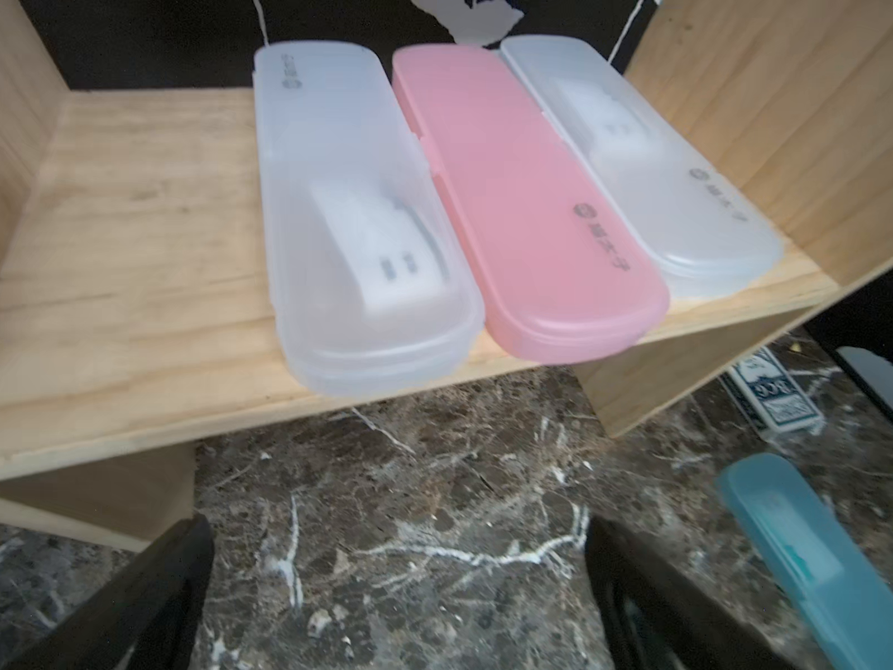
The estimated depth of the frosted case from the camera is 145 mm.
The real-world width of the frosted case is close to 75 mm.
